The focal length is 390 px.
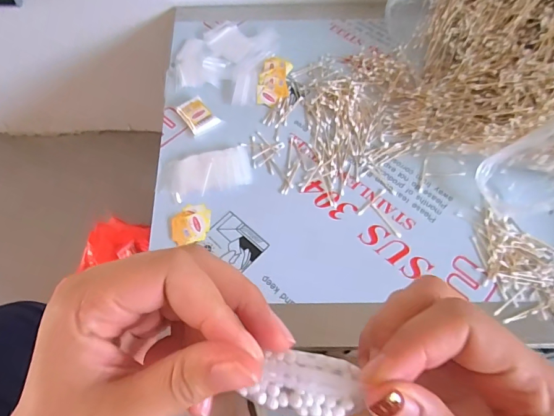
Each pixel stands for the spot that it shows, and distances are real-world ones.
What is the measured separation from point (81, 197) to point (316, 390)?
1.225 m

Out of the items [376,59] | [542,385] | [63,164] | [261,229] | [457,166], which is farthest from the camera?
[63,164]

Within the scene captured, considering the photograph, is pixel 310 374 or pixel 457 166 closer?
pixel 310 374

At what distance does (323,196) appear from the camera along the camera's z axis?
2.261ft

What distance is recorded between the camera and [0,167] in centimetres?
116.6

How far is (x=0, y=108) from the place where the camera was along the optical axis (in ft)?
4.075

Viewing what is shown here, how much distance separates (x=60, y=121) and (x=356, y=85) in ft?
3.350

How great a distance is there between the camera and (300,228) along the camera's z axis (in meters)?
0.660

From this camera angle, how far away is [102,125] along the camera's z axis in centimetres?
129.1

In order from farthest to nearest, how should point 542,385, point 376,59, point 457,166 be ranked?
point 376,59 → point 457,166 → point 542,385

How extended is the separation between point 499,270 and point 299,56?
1.856 feet

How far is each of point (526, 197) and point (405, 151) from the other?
203 millimetres

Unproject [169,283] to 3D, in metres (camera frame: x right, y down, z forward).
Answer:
(-0.039, 0.027, 0.138)

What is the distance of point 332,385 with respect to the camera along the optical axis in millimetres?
154

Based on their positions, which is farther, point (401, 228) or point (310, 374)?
point (401, 228)

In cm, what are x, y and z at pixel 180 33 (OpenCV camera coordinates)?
(-22.4, -40.3, 88.1)

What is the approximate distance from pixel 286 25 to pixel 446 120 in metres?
0.424

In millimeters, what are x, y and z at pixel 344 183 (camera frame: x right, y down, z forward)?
(117, -43, 705)

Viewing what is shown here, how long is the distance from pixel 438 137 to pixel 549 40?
25.8 centimetres

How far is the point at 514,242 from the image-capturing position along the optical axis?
2.166 ft

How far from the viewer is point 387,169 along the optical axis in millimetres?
725

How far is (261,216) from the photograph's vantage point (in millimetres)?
660

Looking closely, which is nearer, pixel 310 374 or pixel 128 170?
pixel 310 374
